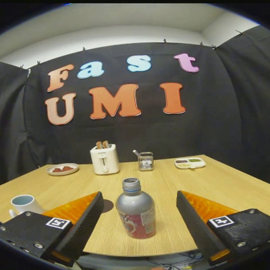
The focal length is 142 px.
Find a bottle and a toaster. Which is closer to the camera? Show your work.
Bottle: at (136, 209), depth ≈ 21.6 cm
Toaster: at (105, 159), depth ≈ 69.1 cm
Compare the depths: 21.6 < 69.1
Answer: bottle
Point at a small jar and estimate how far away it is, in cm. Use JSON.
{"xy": [145, 160], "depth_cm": 71.4}
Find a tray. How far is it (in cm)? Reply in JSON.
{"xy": [190, 163], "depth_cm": 70.5}
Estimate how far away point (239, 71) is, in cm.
71.9
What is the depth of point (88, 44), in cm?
89.8
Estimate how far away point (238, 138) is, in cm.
87.2
